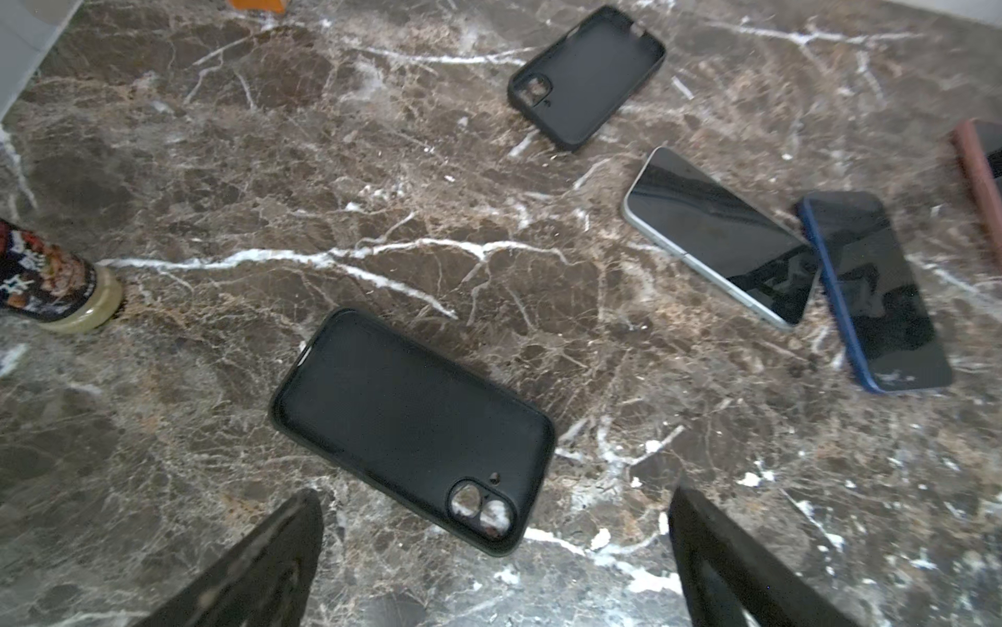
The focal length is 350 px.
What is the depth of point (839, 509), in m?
0.213
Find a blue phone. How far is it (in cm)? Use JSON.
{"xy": [882, 316], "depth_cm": 24.9}
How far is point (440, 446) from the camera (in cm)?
19.6
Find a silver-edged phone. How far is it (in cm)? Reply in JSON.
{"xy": [680, 207], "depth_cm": 25.6}
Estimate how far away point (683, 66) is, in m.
0.315
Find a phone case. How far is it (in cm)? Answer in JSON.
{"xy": [582, 77], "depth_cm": 29.1}
